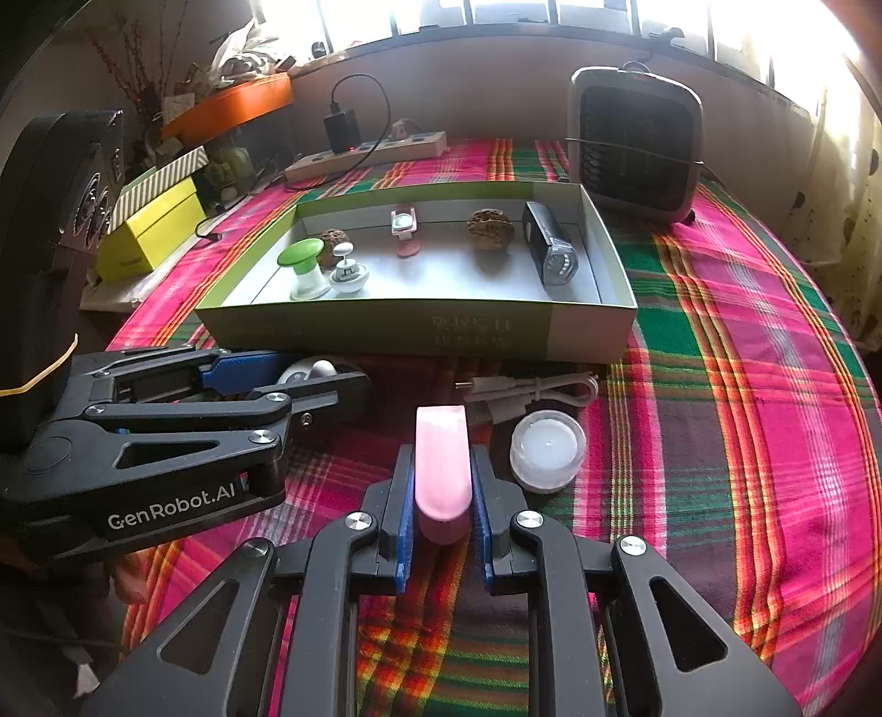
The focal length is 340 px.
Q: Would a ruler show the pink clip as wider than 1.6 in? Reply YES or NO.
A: NO
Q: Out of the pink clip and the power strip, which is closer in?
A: The pink clip
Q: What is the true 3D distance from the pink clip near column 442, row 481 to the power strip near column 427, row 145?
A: About 17.7 in
